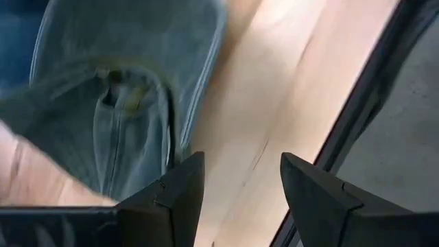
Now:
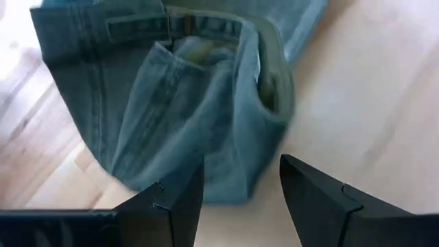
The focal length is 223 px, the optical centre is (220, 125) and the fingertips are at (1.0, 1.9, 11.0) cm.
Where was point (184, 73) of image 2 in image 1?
[126, 123]
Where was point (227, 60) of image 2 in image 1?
[154, 104]
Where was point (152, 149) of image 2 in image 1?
[123, 180]
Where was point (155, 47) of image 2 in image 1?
[98, 109]
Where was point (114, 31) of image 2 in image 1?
[60, 101]
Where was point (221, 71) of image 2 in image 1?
[153, 114]
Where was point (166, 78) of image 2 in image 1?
[115, 128]
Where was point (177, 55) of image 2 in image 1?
[116, 110]
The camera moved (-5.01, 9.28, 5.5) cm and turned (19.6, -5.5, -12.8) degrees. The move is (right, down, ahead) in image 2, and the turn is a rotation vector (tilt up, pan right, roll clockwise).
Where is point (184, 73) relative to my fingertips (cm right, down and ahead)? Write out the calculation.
In image 1: (126, 123)
Lens distortion: small
Without the rotation = (126, 123) rotated by (-19.6, 5.5, 12.8) degrees = (141, 181)
Disparity in y = 181 − 73 = 108 px
Pixels from centre = 181 − 125 = 56 px
Depth = (focal length × move down − pixels from centre × move ahead) / disparity = (223 × 9.28 − 56 × 5.5) / 108 = (2069.44 − 308) / 108 = 1761.44 / 108 = 16.3 cm
Right of the camera = (x − centre x) × depth / focal length = (184 − 220) × 16.3 / 223 = -2.6 cm
Down from the camera = (y − centre y) × depth / focal length = (73 − 125) × 16.3 / 223 = -3.8 cm
Offset = (right, down, depth) − fingertips = (-2.6, -3.8, 16.3) − (1.0, 1.9, 11.0) = (-3.6, -5.7, 5.3) cm
Between the fingers? no
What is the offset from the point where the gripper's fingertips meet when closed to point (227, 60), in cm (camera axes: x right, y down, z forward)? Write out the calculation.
In image 1: (154, 104)
Lens distortion: small
Without the rotation = (154, 104) rotated by (-19.6, 5.5, 12.8) degrees = (174, 169)
Disparity in y = 169 − 60 = 109 px
Pixels from centre = 169 − 125 = 44 px
Depth = (focal length × move down − pixels from centre × move ahead) / disparity = (223 × 9.28 − 44 × 5.5) / 109 = (2069.44 − 242) / 109 = 1827.44 / 109 = 16.8 cm
Right of the camera = (x − centre x) × depth / focal length = (227 − 220) × 16.8 / 223 = 0.5 cm
Down from the camera = (y − centre y) × depth / focal length = (60 − 125) × 16.8 / 223 = -4.9 cm
Offset = (right, down, depth) − fingertips = (0.5, -4.9, 16.8) − (1.0, 1.9, 11.0) = (-0.5, -6.8, 5.8) cm
Between the fingers? no
